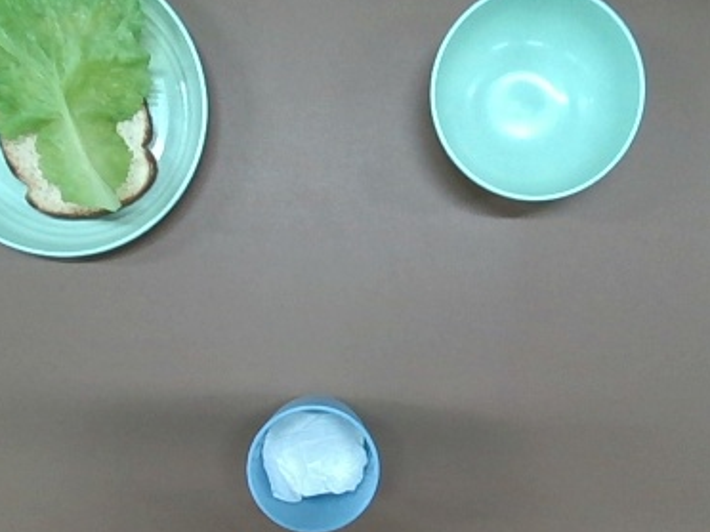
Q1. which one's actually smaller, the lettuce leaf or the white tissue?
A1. The white tissue

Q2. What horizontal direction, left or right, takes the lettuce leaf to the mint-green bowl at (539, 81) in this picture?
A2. Right

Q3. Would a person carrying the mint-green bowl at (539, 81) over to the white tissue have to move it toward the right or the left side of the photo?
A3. Left

